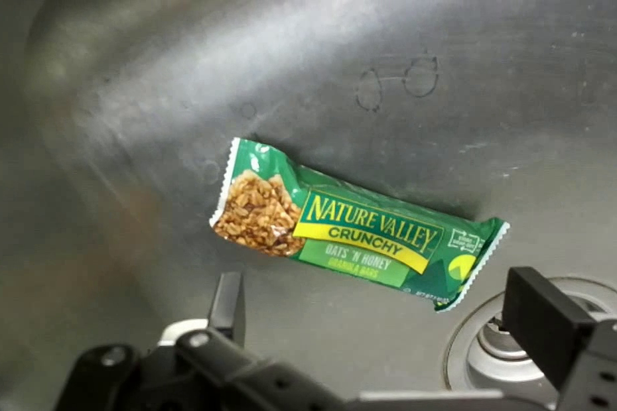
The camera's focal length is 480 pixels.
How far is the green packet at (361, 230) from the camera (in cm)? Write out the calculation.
Physical size ≈ 13.2 cm
Endpoints: (222, 186), (481, 268)
Apparent size = sqrt((481 - 222)^2 + (268 - 186)^2) = 272 px
Distance from the camera = focal length * physical size / apparent size = 480 * 13.2 / 272 = 23.3 cm
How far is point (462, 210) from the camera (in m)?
0.244
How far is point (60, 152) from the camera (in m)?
0.209
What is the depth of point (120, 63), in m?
0.211
